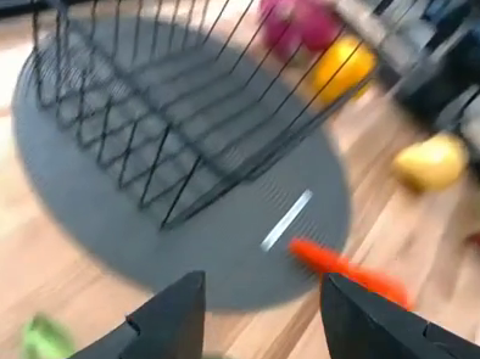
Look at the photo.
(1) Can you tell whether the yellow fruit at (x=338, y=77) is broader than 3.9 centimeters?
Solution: Yes.
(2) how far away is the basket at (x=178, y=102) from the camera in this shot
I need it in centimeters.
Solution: 42.6 centimeters.
